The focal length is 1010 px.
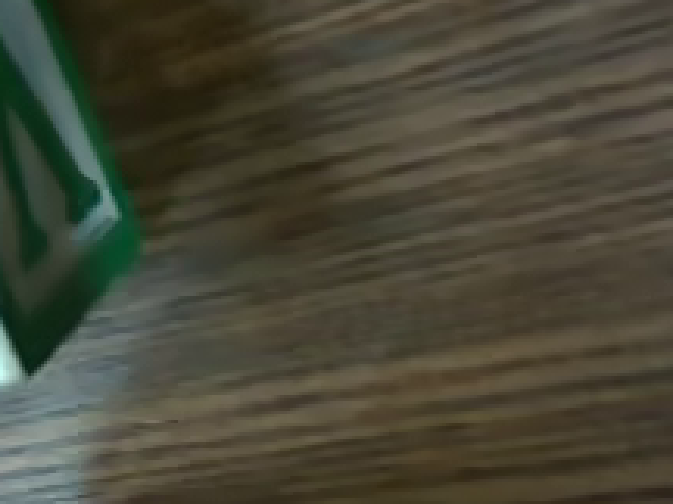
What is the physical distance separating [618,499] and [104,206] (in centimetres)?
4.9

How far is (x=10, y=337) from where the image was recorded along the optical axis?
0.199 ft

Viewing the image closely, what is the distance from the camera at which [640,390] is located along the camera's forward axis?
8.9 cm

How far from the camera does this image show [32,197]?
0.225ft

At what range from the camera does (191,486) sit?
0.315 ft

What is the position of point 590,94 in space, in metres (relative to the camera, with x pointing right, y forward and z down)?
(0.018, 0.082, -0.012)

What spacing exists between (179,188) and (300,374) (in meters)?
0.020

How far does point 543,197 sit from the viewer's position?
0.085 m

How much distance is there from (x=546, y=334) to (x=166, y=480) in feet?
0.120

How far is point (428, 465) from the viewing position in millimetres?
93

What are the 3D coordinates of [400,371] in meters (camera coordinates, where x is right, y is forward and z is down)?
(0.005, 0.091, 0.010)

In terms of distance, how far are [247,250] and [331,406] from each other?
0.62 inches

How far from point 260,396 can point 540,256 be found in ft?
0.086

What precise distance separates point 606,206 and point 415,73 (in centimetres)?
1.8

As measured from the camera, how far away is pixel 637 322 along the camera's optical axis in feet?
0.287

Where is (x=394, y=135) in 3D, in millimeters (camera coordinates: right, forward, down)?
(4, 84, -9)

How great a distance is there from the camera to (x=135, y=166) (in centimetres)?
8.7

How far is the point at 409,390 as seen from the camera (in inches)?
3.58
